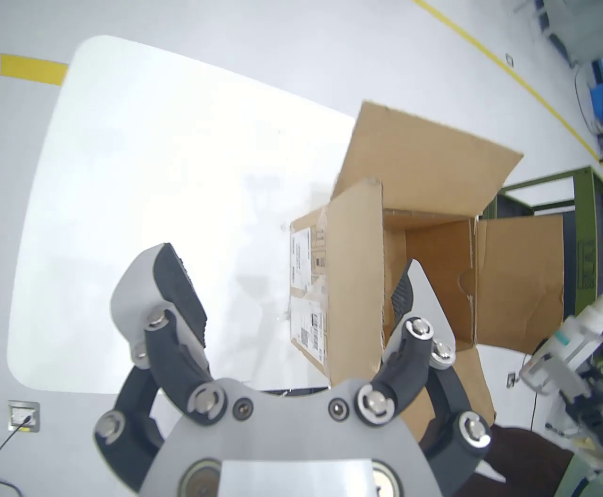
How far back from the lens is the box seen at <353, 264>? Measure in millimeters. 227 millimeters from the camera.
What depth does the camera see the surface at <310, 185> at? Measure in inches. 18.4 inches or so.
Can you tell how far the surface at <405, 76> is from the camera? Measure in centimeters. That's 141.7 centimeters.
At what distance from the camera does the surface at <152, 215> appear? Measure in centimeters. Approximately 36.5 centimeters.
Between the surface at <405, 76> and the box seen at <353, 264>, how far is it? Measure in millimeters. Looks like 1805 millimeters.
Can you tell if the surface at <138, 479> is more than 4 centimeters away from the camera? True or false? True
